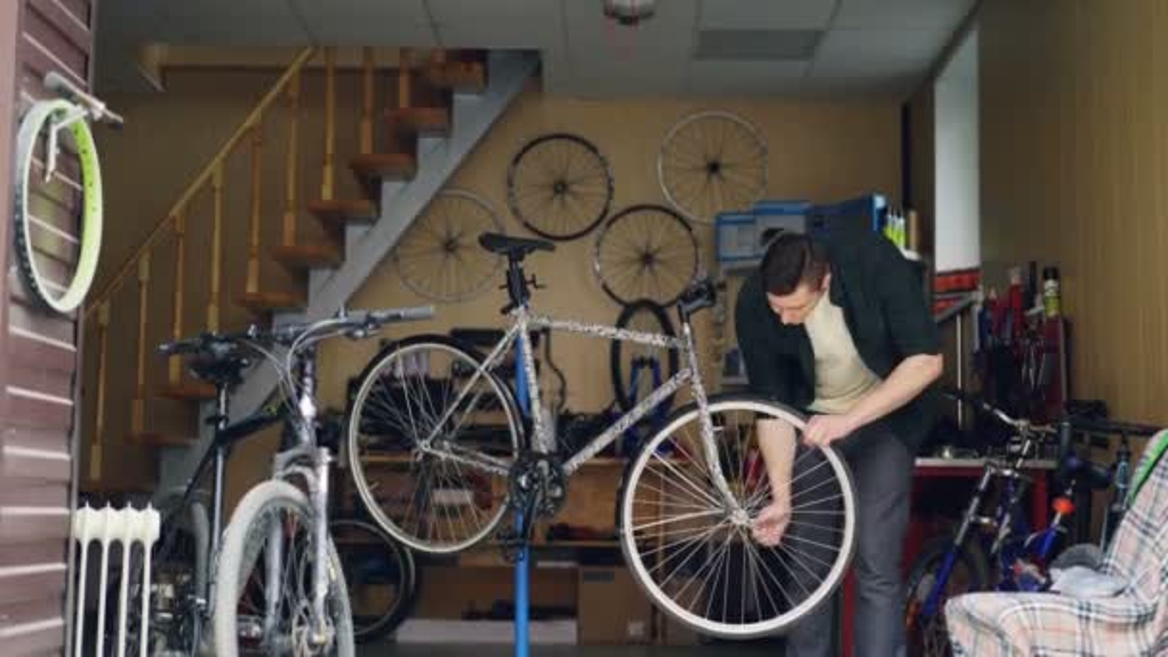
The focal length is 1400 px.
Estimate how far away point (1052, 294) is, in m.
5.176
